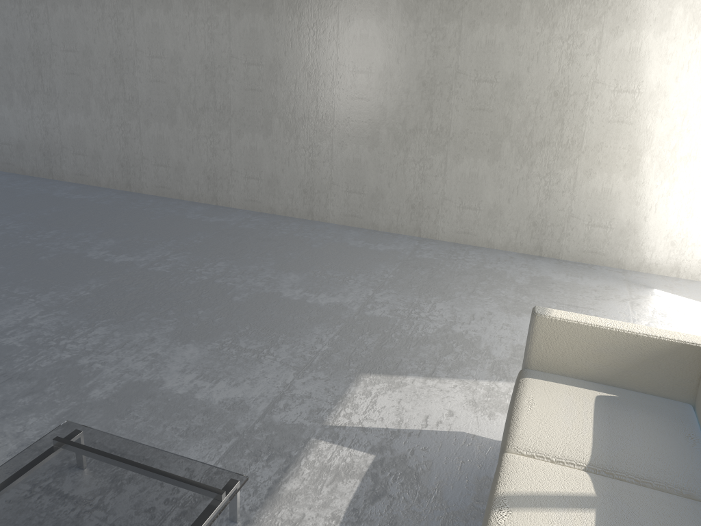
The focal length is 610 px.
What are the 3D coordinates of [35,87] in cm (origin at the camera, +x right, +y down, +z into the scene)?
(-320, -178, 616)

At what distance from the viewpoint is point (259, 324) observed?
3.41m

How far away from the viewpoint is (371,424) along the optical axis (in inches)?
101

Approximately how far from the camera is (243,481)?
1.91m

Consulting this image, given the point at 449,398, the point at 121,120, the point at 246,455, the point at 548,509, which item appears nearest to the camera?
the point at 548,509

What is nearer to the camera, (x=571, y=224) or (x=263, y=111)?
(x=571, y=224)

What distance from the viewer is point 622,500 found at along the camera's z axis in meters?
1.64

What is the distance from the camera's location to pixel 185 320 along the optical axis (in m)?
3.41

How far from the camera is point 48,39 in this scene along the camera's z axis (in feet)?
19.4

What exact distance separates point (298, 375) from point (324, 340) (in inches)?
15.5

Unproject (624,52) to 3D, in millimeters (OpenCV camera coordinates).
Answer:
(1924, -1477, 4260)

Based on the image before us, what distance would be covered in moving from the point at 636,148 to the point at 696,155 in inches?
15.5

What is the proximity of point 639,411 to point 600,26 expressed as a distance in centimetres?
318

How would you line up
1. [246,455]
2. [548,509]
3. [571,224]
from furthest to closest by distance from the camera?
1. [571,224]
2. [246,455]
3. [548,509]

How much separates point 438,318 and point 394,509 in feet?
5.43

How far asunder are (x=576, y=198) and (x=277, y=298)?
2469 mm

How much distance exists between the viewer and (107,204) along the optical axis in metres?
5.62

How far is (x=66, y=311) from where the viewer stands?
3429 millimetres

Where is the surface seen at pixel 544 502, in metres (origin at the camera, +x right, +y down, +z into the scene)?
(0.52, 0.64, 1.62)

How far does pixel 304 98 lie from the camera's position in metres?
5.19

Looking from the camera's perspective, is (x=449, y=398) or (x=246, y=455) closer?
(x=246, y=455)

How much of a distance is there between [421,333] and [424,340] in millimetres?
76

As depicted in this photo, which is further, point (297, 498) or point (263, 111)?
point (263, 111)
